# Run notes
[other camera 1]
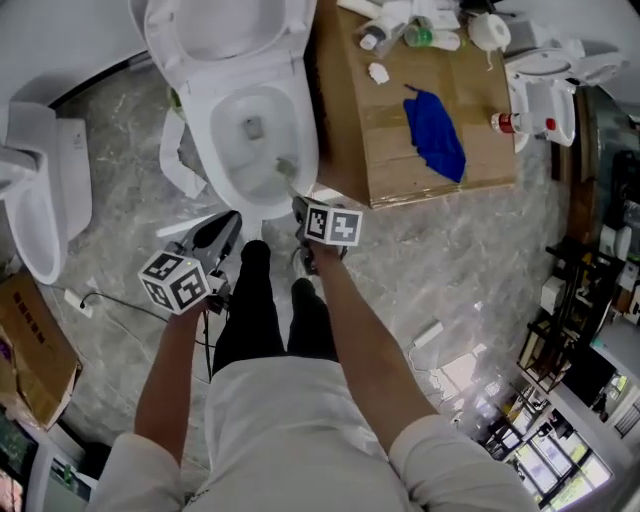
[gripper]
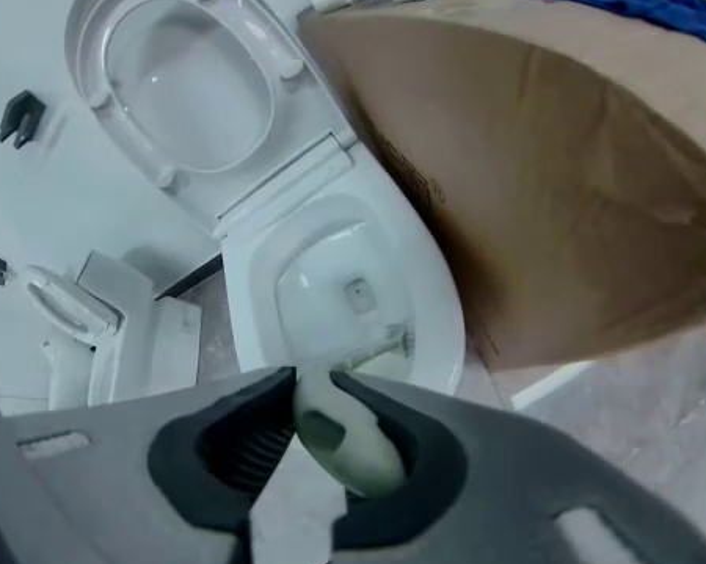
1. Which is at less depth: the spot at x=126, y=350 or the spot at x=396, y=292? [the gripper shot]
The closer one is the spot at x=396, y=292.
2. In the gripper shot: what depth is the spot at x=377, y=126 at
Estimated at 364 millimetres.
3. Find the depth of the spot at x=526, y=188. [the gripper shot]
Depth: 141 millimetres.
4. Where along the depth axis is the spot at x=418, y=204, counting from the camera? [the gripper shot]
It's 402 millimetres away.
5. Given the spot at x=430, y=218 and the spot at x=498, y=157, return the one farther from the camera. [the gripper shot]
It's the spot at x=430, y=218.
